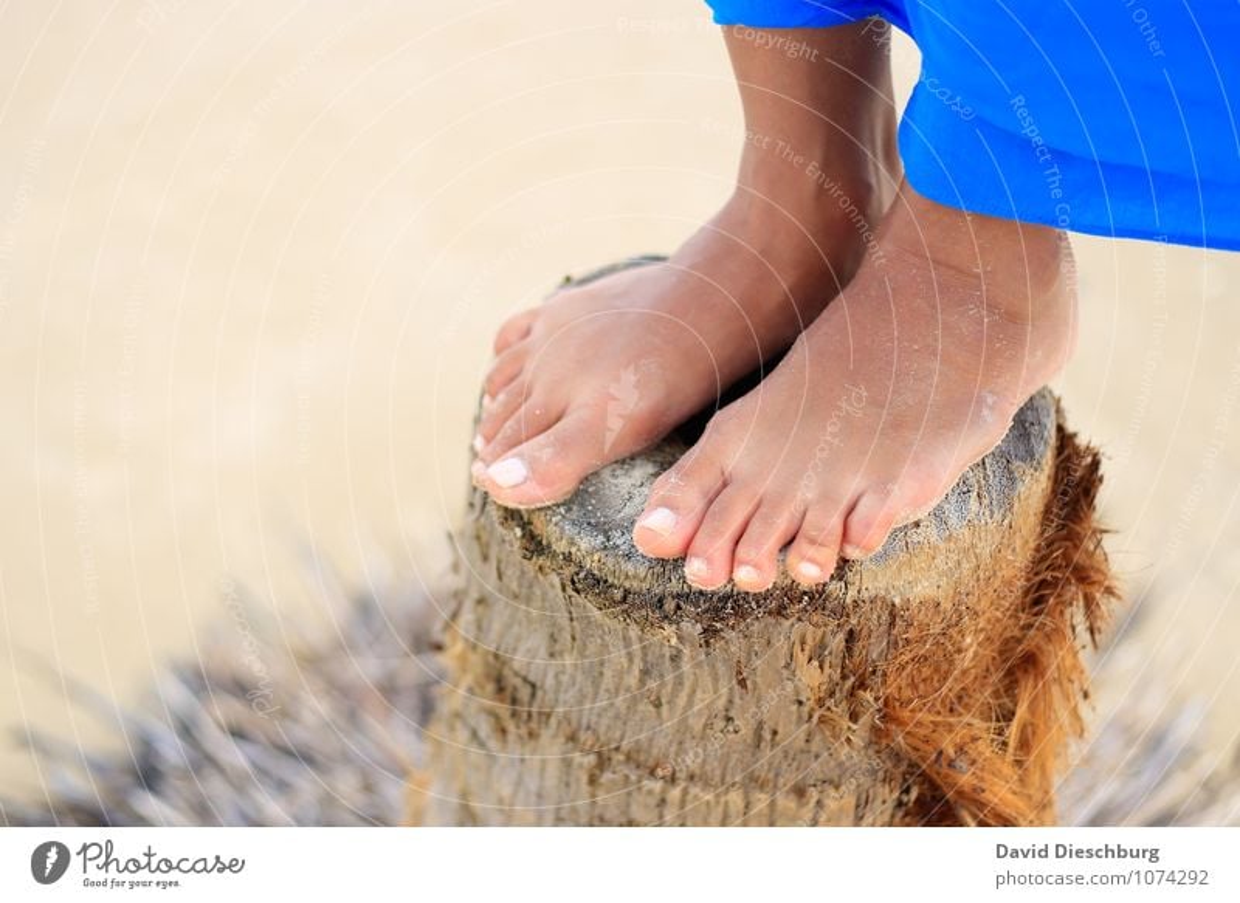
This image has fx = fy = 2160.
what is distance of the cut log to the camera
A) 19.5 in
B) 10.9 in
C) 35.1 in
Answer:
C)
